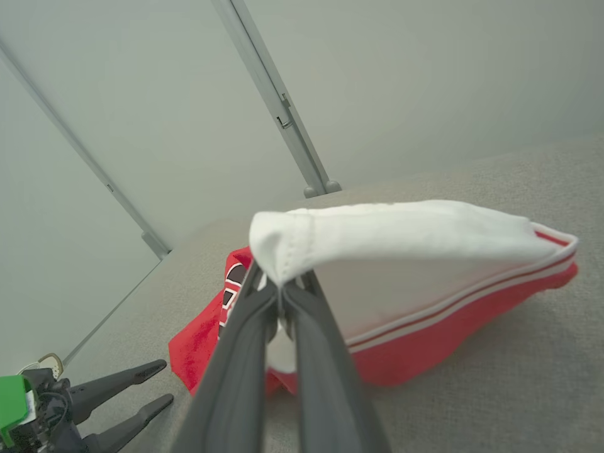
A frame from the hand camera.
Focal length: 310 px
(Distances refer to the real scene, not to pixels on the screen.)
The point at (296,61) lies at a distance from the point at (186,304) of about 48.4 cm.
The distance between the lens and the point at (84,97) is 80.6 cm.
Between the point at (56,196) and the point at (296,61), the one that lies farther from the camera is the point at (56,196).
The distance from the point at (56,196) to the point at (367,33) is 101.1 cm.
